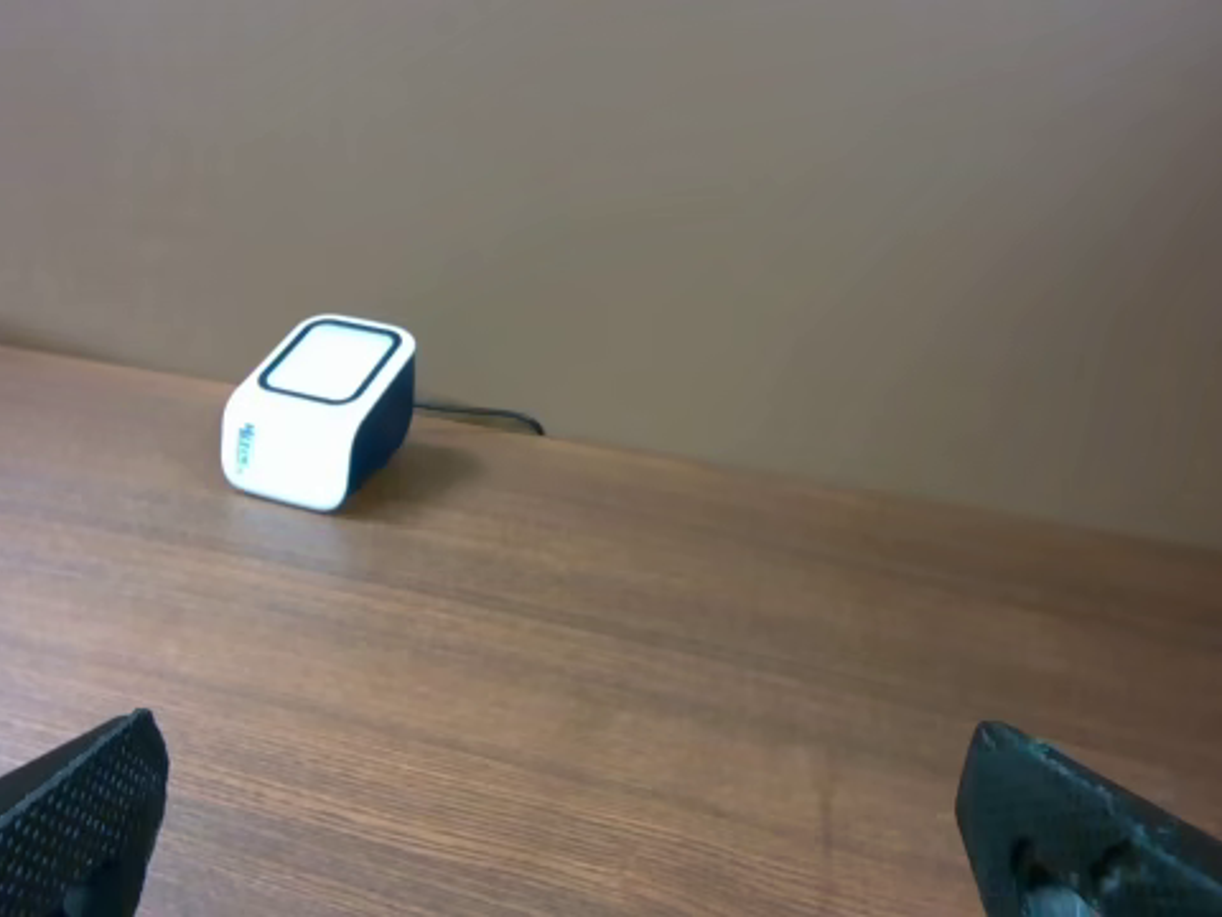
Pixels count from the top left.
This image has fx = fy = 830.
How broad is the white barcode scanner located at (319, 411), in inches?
About 4.3 in, judging by the image.
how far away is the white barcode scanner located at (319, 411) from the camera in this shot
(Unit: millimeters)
I'd say 495 mm.
